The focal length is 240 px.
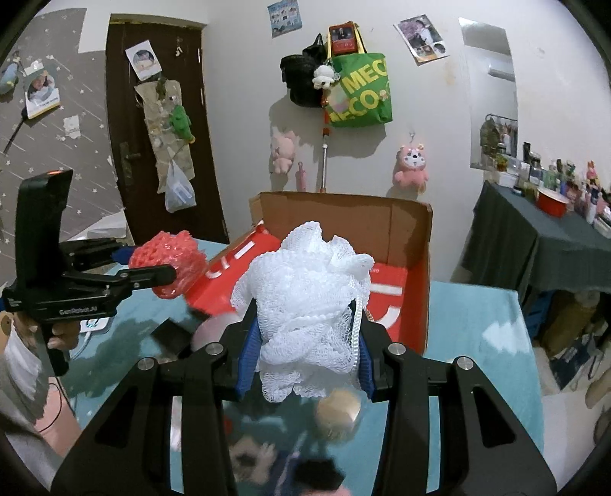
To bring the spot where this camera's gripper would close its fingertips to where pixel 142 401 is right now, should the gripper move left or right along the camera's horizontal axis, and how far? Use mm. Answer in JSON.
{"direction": "left", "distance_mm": 46}

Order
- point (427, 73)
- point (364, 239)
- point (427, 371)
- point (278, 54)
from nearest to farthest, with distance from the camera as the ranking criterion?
point (427, 371), point (364, 239), point (427, 73), point (278, 54)

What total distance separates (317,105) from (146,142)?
3.279 feet

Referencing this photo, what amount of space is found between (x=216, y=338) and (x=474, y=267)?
50.75 inches

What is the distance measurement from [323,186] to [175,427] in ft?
3.870

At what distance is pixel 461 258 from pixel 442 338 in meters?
1.162

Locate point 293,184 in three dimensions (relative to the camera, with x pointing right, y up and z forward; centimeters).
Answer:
(-6.0, 36.7, 144.4)

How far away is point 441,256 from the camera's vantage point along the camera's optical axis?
48.21 inches

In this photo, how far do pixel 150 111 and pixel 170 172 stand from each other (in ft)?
1.380

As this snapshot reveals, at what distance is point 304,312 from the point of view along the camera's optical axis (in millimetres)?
87

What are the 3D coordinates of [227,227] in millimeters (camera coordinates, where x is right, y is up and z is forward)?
(-637, 136, 1894)

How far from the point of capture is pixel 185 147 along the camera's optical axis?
4.327ft

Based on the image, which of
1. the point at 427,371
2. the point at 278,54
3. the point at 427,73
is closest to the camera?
the point at 427,371

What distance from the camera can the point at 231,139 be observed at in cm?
148.1

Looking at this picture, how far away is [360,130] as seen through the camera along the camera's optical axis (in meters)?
1.115

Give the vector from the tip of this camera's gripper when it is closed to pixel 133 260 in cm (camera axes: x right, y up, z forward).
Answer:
(-14.7, 2.2, 3.5)

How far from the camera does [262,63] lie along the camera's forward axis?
3.689ft

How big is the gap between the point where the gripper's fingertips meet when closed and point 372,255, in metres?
0.339

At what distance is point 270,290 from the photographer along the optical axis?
3.75 inches

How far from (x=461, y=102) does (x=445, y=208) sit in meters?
0.581

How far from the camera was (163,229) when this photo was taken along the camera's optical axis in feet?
4.285

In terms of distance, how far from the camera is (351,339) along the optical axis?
8.5cm

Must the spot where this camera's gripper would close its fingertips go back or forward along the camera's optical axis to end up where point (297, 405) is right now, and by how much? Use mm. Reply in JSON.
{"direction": "forward", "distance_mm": 88}

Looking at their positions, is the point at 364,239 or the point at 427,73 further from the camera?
the point at 427,73

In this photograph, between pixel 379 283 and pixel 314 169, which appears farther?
pixel 314 169

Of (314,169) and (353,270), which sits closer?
(353,270)

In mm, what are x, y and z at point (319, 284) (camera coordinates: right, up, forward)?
(6, -16, 94)
